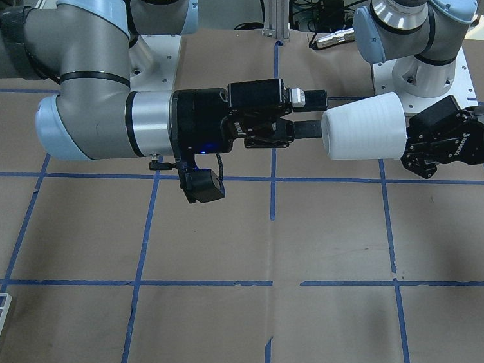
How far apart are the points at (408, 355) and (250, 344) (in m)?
0.282
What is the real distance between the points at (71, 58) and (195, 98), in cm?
14.4
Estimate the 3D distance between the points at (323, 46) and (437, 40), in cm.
32.2
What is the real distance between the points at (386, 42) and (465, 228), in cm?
41.5
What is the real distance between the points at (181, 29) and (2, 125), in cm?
46.4
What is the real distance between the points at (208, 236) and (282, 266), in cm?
16.2
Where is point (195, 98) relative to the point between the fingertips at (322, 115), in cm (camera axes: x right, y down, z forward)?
-14.2, -1.1, -3.4
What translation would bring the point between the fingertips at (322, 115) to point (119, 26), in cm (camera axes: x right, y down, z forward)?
-23.6, -10.0, -1.5
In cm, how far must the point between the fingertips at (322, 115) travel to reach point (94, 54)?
26.4
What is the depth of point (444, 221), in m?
0.940
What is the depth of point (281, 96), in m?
0.463
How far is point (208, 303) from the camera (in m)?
0.829
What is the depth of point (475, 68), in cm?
117.4
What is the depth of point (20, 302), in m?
0.809
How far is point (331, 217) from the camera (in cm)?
93.1
